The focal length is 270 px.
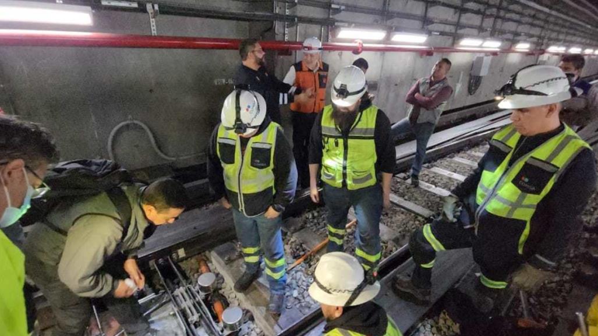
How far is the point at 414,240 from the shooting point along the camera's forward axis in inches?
107

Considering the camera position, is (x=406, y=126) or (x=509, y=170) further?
(x=406, y=126)

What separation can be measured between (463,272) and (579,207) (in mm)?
1843

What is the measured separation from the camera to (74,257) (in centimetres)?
163

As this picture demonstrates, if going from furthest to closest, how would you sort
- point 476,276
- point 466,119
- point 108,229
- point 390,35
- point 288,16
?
point 466,119 > point 390,35 > point 288,16 > point 476,276 > point 108,229

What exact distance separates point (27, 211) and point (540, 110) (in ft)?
11.6

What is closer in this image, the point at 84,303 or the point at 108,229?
the point at 108,229

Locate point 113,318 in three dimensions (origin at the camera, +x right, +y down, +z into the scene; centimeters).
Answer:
(-186, 151, 271)

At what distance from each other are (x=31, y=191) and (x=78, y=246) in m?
0.40

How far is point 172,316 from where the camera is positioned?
2.77m

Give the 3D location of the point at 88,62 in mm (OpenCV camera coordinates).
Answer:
(-2956, -1478, 3797)

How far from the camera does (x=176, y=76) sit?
4582 mm

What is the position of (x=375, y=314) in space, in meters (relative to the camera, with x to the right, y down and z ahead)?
(0.39, 0.75, 1.38)

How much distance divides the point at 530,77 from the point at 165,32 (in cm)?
463

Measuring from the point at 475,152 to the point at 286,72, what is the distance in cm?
570

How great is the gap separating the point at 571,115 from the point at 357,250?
3.78m

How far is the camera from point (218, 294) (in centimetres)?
309

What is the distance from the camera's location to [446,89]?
4520 mm

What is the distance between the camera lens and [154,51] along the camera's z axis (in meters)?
4.27

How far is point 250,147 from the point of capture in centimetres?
229

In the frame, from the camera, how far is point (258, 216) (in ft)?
8.47

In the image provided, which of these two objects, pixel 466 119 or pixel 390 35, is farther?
pixel 466 119

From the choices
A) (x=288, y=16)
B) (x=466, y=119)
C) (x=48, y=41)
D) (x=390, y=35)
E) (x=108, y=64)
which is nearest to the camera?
(x=48, y=41)
